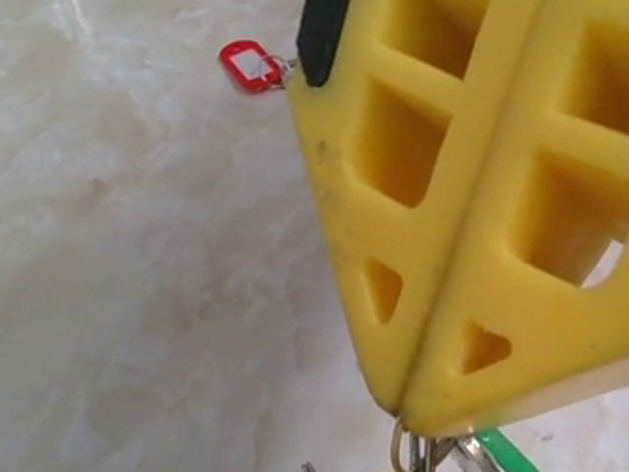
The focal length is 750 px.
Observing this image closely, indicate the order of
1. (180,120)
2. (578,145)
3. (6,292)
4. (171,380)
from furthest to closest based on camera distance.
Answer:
(180,120) > (6,292) > (171,380) > (578,145)

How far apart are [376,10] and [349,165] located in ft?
0.051

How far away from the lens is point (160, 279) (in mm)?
311

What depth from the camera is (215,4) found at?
1.478 ft

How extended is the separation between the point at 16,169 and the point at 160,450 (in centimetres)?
17.0

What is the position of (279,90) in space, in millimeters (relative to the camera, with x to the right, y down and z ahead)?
(-17, -75, 391)

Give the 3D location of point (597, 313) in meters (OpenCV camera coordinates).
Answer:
(0.024, 0.007, 0.060)

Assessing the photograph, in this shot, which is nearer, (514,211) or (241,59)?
(514,211)

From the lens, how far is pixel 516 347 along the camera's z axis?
6.6cm

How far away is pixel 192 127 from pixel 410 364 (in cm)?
31.5

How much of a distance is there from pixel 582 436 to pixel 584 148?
0.697 feet

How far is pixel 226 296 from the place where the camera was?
0.989ft

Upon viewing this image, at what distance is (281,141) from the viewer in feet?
1.192

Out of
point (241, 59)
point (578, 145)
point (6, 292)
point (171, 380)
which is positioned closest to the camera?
point (578, 145)

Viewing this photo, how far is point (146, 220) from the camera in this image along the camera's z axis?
0.334 meters

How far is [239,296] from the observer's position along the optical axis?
0.987ft

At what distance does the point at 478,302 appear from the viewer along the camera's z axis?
6.8 cm

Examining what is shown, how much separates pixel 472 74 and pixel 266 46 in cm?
36.6

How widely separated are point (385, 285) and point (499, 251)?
0.051ft

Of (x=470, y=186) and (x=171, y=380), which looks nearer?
(x=470, y=186)

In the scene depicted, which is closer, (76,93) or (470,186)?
(470,186)

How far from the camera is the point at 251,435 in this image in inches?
10.22

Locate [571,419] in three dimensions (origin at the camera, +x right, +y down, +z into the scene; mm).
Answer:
(89, 64, 250)
